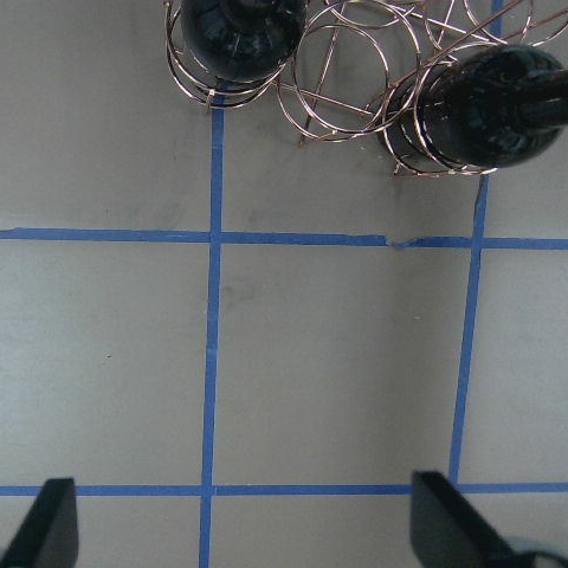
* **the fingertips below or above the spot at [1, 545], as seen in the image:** above
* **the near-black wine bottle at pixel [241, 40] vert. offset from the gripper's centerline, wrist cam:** up 7 in
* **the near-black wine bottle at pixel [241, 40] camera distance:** 12 in
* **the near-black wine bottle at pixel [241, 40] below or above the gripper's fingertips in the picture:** above
